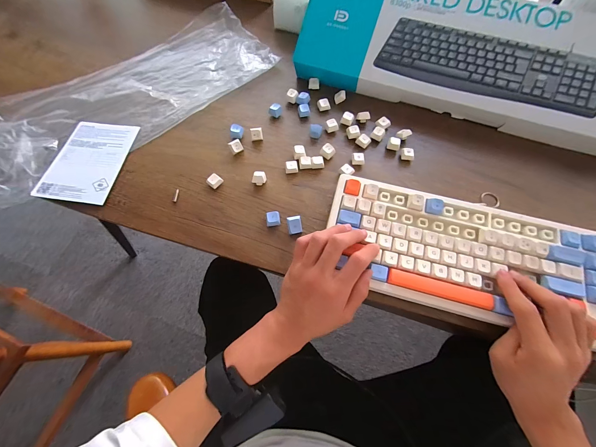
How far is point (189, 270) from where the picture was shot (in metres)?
1.07

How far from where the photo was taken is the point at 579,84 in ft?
1.15

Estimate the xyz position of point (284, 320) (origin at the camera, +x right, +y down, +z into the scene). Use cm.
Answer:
(-1.5, 11.0, 29.0)

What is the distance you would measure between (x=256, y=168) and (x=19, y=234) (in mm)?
1303

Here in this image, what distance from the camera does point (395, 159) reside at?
0.39m

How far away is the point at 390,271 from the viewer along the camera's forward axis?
297 millimetres

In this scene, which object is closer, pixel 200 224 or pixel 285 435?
pixel 200 224

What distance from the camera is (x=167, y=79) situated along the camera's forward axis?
1.472 ft

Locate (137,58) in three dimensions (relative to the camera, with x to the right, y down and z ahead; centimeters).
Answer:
(-29.6, -30.6, 47.2)

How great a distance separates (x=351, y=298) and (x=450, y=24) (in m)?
0.42

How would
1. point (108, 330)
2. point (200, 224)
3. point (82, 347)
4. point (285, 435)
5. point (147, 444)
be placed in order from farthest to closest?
point (108, 330)
point (82, 347)
point (285, 435)
point (200, 224)
point (147, 444)

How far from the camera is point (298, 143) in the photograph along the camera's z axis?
398 millimetres

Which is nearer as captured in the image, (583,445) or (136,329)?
(583,445)

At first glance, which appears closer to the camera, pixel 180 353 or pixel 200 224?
pixel 200 224

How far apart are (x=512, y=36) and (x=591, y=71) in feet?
0.37

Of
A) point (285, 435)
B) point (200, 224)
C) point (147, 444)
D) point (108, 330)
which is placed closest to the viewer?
point (147, 444)

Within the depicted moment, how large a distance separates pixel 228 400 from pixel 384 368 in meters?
0.86

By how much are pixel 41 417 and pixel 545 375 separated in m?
1.42

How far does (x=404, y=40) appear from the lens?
38.3 cm

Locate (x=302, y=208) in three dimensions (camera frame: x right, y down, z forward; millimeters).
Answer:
(7, -21, 356)

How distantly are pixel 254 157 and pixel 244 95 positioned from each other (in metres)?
0.12

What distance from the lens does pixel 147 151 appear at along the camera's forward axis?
15.28 inches

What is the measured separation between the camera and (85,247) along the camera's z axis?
3.540 feet
